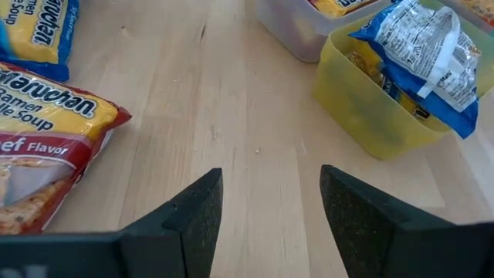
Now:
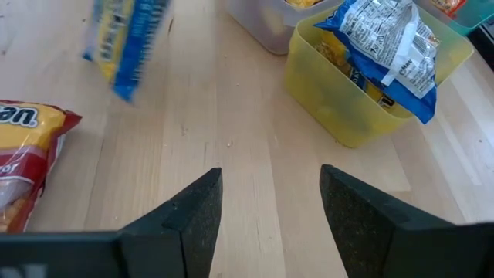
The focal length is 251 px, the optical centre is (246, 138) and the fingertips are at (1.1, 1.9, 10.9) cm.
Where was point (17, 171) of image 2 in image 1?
[65, 155]
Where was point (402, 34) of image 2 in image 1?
[441, 45]
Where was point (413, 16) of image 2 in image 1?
[453, 26]
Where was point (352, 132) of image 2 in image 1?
[382, 144]
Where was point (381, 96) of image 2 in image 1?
[415, 108]
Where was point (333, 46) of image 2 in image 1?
[365, 56]
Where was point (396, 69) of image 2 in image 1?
[434, 81]
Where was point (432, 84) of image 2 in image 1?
[474, 98]
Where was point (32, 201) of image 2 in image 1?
[70, 184]
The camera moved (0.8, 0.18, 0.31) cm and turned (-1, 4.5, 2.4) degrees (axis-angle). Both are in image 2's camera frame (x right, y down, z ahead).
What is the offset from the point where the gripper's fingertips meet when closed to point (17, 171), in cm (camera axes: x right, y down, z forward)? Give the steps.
Match in image 1: (65, 155)
Lens distortion: small
With the camera's turn undone = (65, 155) rotated by (1, -4.5, -2.4) degrees = (34, 160)
Disparity in x = 34 - 17 = 17 px
Pixels from centre = 34 - 246 = -212 px
Depth = (focal length * move right - pixels from centre * move ahead) / disparity = (251 * 0.8 - (-212) * 0.31) / 17 = (200.8 - (-65.72)) / 17 = 266.52 / 17 = 15.7 cm
Right of the camera ≈ -14.5 cm
Down from the camera ≈ 2.1 cm
Offset = (right, down, depth) - fingertips = (-14.5, 2.1, 15.7) - (1.1, 1.9, 10.9) = (-15.6, 0.2, 4.8) cm
Would the fingertips close on that exact spot? no
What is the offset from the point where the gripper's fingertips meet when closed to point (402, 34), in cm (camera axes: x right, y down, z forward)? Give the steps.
Match in image 1: (441, 45)
Lens distortion: small
With the camera's turn undone = (441, 45) rotated by (1, -4.5, -2.4) degrees = (408, 38)
Disparity in x = 408 - 402 = 6 px, too small to triangulate
Depth ≈ 19.9 cm
Right of the camera ≈ 12.5 cm
Down from the camera ≈ -8.4 cm
Offset = (right, down, depth) - fingertips = (12.5, -8.4, 19.9) - (1.1, 1.9, 10.9) = (11.4, -10.3, 9.0) cm
Would the fingertips close on that exact spot? no
